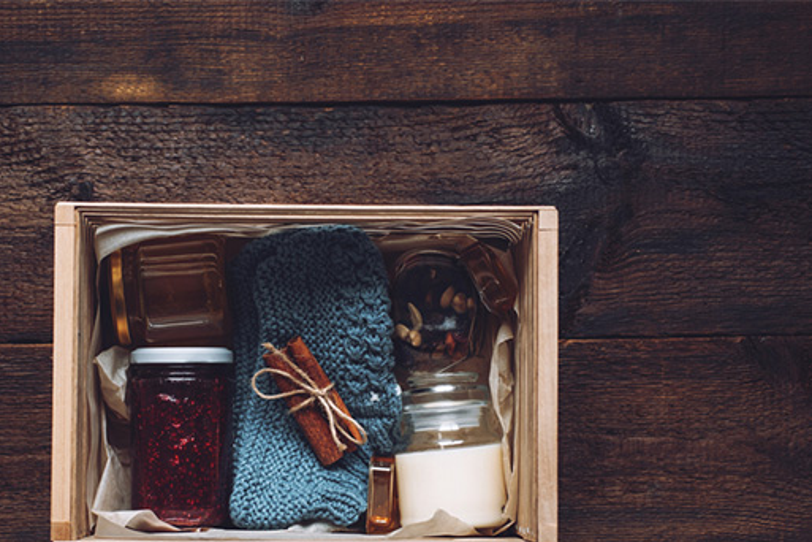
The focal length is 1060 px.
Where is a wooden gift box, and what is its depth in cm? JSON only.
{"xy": [84, 374], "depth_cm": 69.5}
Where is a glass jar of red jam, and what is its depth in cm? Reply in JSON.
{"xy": [181, 433], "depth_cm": 73.0}
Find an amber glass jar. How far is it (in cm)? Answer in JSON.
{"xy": [166, 293], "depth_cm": 73.9}
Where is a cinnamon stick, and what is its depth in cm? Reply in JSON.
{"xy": [312, 411], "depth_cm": 74.5}
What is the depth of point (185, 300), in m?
0.74
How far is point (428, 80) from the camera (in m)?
0.80
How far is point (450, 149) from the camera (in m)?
0.80
